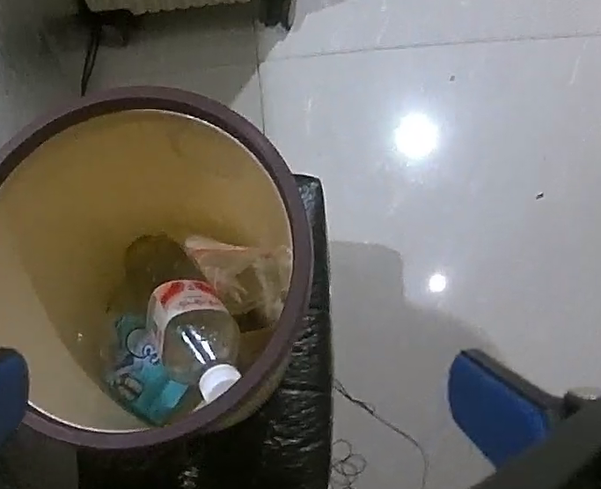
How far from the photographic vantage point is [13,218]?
18.15 inches

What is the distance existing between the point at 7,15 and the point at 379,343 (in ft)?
2.110

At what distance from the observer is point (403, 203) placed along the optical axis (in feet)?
3.121

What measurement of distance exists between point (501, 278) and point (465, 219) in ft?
0.334

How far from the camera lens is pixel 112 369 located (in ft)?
1.940

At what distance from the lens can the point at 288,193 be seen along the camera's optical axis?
0.411 m

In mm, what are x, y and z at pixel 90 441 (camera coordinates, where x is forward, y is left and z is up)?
(367, 124, -120)

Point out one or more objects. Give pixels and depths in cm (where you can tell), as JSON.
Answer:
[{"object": "glossy white tile floor", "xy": [538, 40], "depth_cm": 103.4}, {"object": "thin black cable", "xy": [348, 463]}]

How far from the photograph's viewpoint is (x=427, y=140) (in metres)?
0.983

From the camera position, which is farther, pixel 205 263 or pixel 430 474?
pixel 430 474

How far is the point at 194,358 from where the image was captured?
0.499 meters

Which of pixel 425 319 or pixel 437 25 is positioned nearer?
pixel 425 319

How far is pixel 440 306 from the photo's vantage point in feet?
2.962

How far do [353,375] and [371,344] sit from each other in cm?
5.0

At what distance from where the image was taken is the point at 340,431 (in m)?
0.855

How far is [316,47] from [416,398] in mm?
575

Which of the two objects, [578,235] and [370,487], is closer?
[370,487]

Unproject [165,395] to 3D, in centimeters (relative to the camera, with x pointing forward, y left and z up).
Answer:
(59.1, 12.3, -14.1)
